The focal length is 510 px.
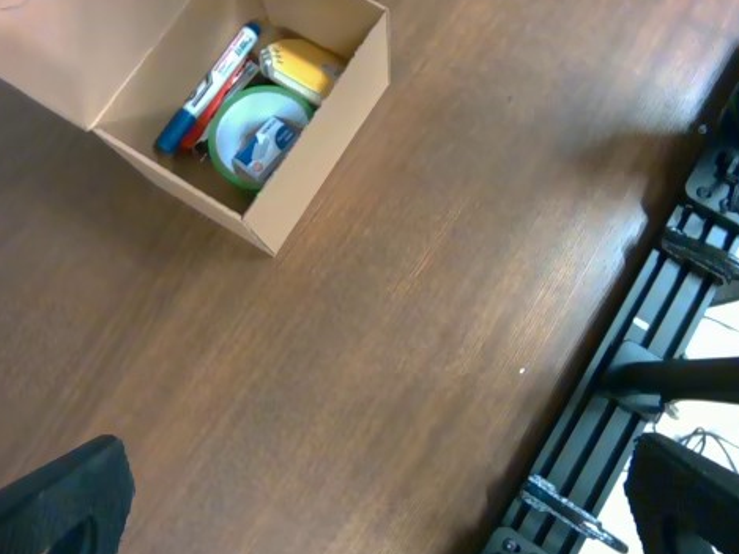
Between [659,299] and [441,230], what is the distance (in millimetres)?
185

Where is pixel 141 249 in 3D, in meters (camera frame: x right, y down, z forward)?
(-0.200, -0.024, 0.453)

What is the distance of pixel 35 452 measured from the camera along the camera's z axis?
0.42 meters

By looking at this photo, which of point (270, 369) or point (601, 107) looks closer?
point (270, 369)

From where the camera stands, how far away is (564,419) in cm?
39.4

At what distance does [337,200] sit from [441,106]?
5.11 inches

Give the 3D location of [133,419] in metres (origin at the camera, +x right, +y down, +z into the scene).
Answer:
(-0.195, 0.118, 0.426)

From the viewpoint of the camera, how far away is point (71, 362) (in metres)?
0.44

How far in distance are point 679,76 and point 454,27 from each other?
0.700 ft

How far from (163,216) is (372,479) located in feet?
0.95

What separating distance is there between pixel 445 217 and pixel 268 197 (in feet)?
0.53

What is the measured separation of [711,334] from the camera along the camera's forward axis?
1.374ft

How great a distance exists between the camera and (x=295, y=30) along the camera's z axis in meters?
0.46

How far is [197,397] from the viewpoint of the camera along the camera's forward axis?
0.43 metres

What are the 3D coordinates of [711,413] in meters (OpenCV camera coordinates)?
(0.279, 0.111, 0.405)

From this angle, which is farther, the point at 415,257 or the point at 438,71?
the point at 438,71

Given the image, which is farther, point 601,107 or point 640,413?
point 601,107

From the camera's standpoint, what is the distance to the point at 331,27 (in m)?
0.43

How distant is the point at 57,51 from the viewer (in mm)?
377

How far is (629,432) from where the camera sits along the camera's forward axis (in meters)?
0.39

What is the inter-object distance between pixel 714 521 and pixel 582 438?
0.35 meters
